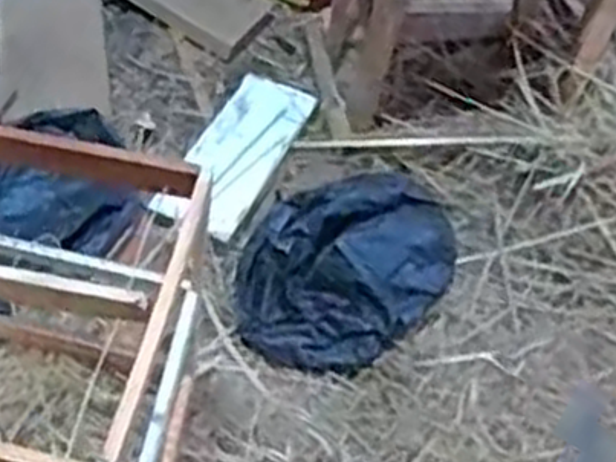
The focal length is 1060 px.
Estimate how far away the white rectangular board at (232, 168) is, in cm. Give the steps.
Edge pixels: (279, 82), (175, 219)
Real size ≈ 18.6 cm
Size in the image = √((279 - 175)² + (219 - 82)²) = 172 px
Depth = focal length · real size / size in the image = 1060 · 18.6 / 172 = 114.6 cm
